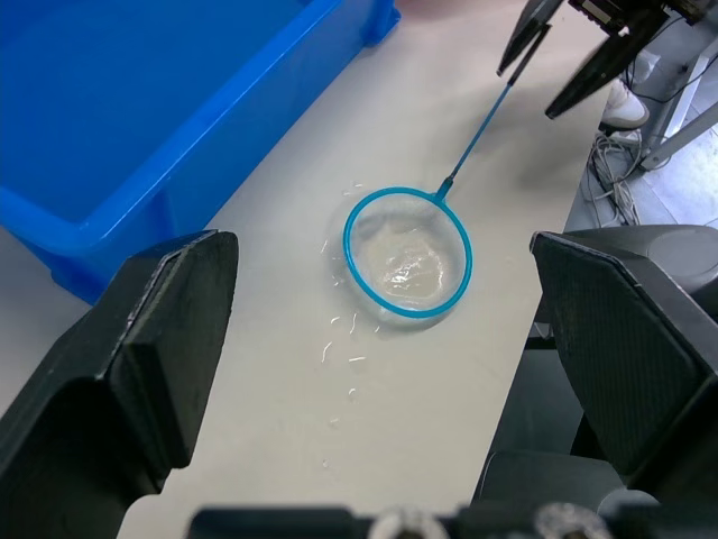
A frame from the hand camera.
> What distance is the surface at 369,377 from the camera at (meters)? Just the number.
0.237
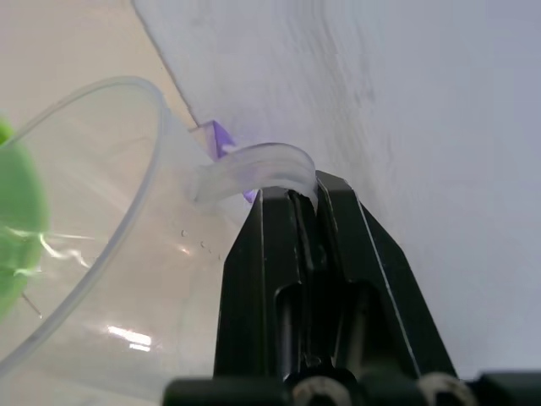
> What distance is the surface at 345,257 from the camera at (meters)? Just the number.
0.061
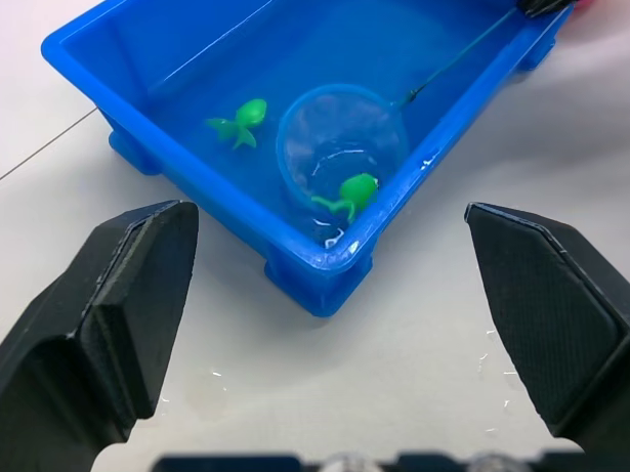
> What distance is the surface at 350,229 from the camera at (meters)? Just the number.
0.161
